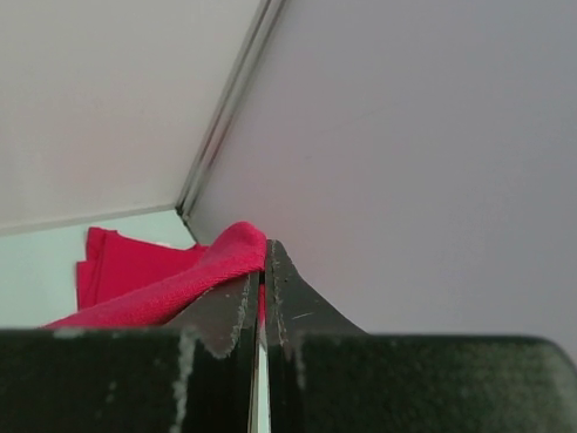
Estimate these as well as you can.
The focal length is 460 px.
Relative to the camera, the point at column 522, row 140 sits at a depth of 48 cm.
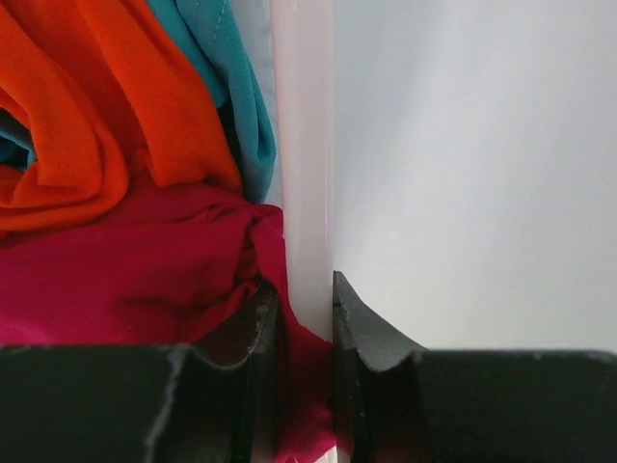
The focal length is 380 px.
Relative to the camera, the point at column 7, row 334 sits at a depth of 12 cm.
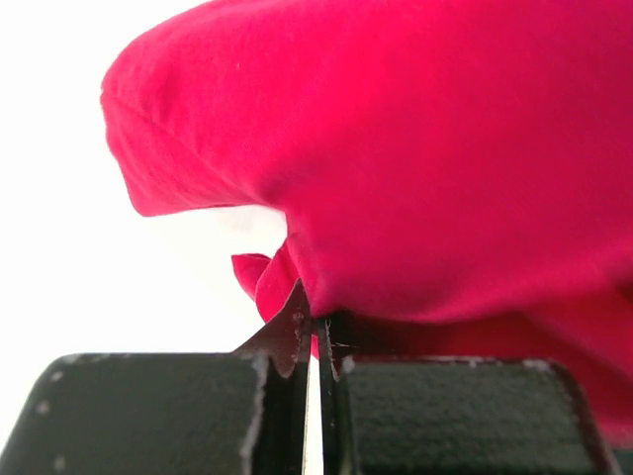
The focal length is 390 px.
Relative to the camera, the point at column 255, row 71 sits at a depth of 9 cm.
